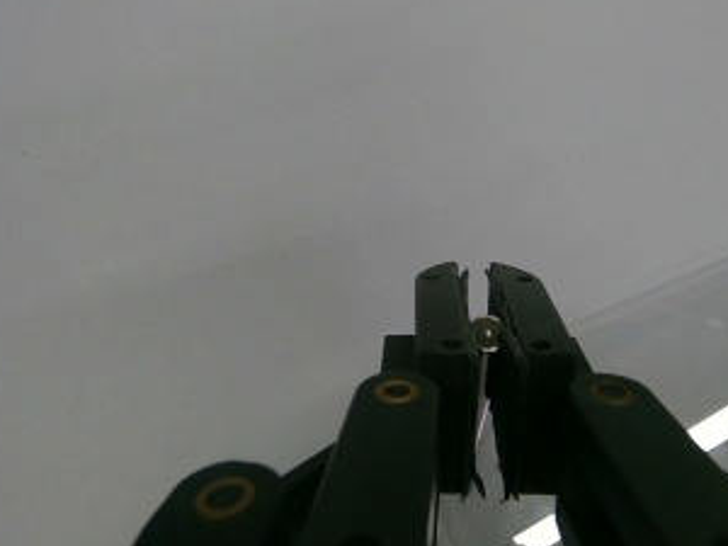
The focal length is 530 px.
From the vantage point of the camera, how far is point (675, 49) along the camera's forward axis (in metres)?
0.178

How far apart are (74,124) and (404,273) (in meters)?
0.114

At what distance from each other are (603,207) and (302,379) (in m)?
0.105

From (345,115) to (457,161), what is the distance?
0.129 feet

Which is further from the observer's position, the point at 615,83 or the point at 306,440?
the point at 615,83

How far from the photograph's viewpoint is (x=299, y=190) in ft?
0.539

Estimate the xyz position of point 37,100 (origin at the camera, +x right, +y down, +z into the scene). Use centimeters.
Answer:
(-10.2, -5.4, 17.8)

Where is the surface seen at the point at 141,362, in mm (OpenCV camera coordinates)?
(-59, 24, 148)

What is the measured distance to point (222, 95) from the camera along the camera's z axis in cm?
17.7

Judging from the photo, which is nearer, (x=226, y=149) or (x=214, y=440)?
(x=214, y=440)

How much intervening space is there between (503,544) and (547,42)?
0.161 metres

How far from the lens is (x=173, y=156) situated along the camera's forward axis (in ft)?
0.557

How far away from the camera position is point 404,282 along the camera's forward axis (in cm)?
15.3

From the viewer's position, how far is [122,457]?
0.459ft

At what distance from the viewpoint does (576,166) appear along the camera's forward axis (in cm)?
16.4

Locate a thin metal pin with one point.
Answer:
[488, 331]

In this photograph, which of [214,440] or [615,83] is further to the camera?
[615,83]

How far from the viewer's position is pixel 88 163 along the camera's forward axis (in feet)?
0.558
